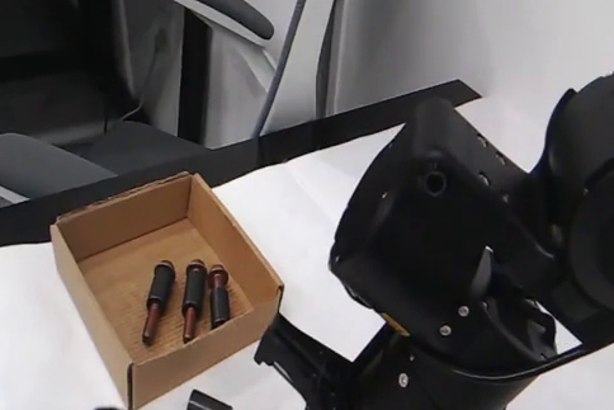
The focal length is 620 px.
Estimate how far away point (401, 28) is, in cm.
85.9
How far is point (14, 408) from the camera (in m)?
0.421
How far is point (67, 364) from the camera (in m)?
0.449
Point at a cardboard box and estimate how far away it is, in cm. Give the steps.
Location: (109, 243)
Opposite edges: (84, 320), (247, 236)
Apparent span = √((247 - 84)² + (320 - 236)²) = 183 px
Physical span ≈ 14.4 cm
Depth = focal length × physical span / apparent span = 620 × 14.4 / 183 = 48.8 cm
